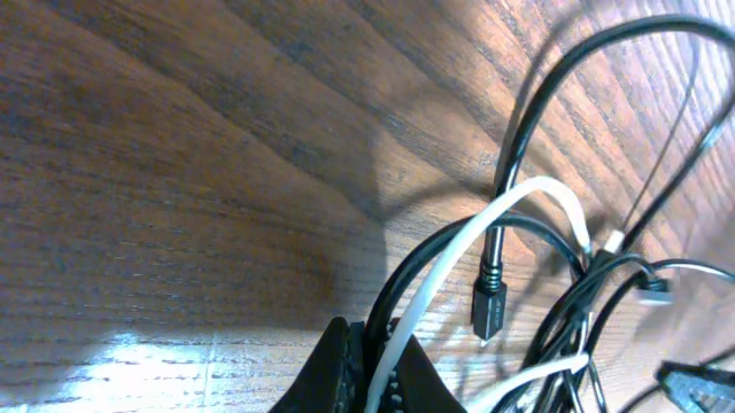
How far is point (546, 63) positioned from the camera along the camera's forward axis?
106 millimetres

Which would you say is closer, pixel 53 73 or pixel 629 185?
pixel 53 73

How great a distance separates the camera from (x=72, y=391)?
7.0 centimetres

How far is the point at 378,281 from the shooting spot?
103mm

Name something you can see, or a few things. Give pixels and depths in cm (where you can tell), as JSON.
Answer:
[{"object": "small black plug", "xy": [488, 309], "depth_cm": 12.8}, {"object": "white strand", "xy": [487, 215]}, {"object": "black strand", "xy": [540, 103]}]

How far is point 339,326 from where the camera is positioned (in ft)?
0.282

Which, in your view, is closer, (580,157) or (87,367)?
(87,367)

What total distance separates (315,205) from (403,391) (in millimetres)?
42

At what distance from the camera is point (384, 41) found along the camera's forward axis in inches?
3.01

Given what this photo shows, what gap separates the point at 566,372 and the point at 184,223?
18.9 cm

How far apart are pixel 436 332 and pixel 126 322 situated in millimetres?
92

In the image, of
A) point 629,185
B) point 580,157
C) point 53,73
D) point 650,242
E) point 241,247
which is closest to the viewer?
point 53,73

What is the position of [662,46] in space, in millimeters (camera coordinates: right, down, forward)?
(107, -59, 136)

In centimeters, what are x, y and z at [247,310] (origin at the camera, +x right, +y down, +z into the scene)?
(-2.8, 2.3, 8.4)

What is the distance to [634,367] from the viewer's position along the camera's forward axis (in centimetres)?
30.4

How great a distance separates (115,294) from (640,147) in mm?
190

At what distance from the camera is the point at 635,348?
0.284 metres

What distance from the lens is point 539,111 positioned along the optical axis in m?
0.109
